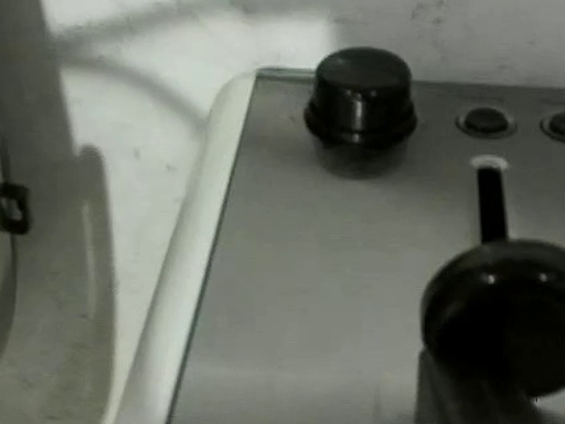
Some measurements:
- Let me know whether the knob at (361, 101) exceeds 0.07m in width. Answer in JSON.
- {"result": false}
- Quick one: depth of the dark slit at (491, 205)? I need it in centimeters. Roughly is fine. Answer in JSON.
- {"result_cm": 23}
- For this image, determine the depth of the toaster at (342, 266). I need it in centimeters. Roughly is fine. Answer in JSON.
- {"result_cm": 22}
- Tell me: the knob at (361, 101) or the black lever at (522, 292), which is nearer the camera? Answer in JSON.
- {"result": "black lever"}
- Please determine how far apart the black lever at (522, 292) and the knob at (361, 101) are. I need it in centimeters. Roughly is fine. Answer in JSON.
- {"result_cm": 10}
